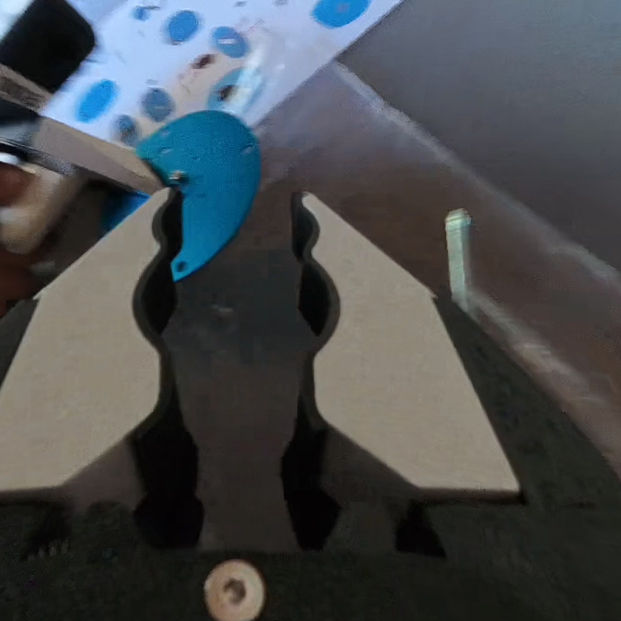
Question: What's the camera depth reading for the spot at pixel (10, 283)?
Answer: 23.2cm.

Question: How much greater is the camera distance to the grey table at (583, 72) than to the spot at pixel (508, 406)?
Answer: 13.4cm.

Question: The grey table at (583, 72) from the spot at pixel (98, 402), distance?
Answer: 23.1cm.

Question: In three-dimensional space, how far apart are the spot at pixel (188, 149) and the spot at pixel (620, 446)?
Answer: 17.5cm.

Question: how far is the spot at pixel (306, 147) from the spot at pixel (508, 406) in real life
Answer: 19.6cm.

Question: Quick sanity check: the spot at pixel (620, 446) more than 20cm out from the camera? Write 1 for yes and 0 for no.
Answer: 0

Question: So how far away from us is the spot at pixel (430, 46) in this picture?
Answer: 24.6cm.

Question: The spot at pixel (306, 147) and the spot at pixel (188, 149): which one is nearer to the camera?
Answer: The spot at pixel (188, 149).

